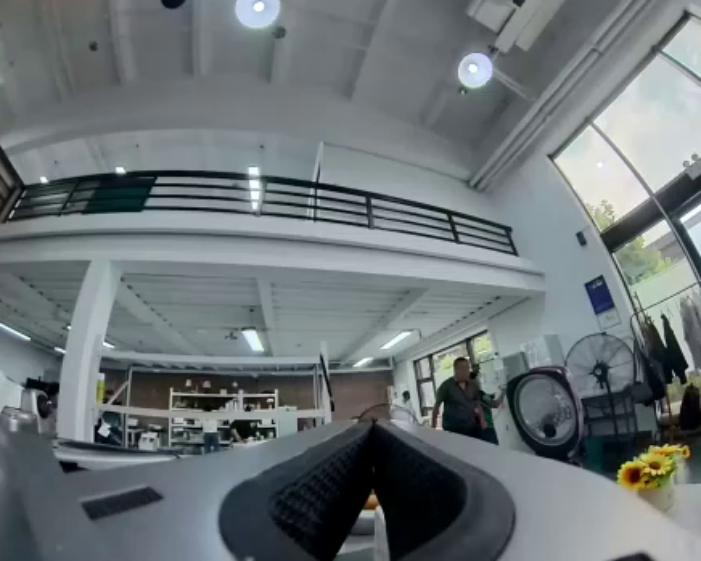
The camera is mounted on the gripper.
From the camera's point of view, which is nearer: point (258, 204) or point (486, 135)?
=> point (258, 204)
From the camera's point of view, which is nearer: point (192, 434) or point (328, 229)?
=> point (328, 229)
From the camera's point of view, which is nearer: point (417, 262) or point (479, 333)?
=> point (417, 262)
